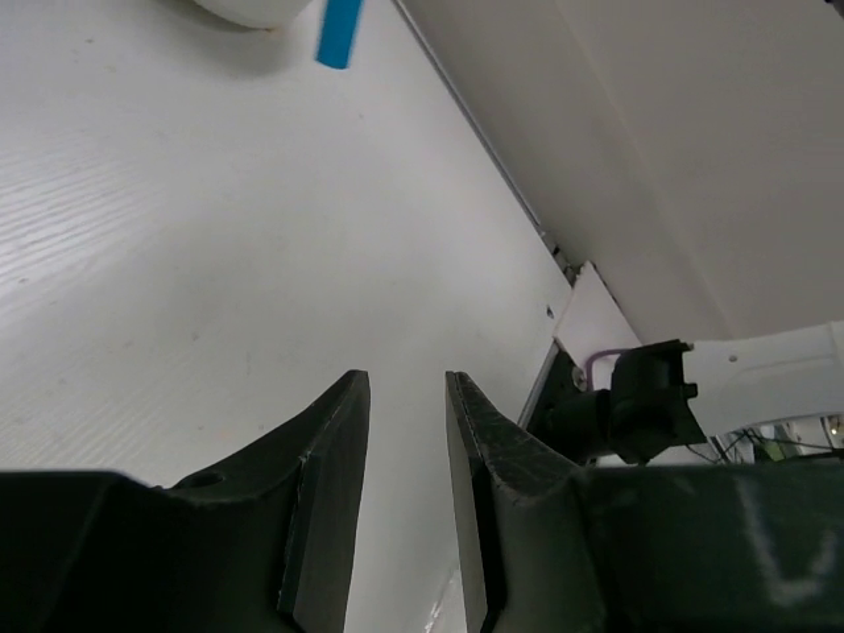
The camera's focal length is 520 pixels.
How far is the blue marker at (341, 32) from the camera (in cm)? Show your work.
True size ~ 1.1 cm
Edges: (322, 28), (354, 35)
Apparent size = sqrt((354 - 322)**2 + (35 - 28)**2) = 33 px
Distance = focal length * true size / apparent size = 520 * 1.1 / 33 = 17.3 cm
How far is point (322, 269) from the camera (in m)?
0.37
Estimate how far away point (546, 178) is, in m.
0.69
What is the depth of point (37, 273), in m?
0.24
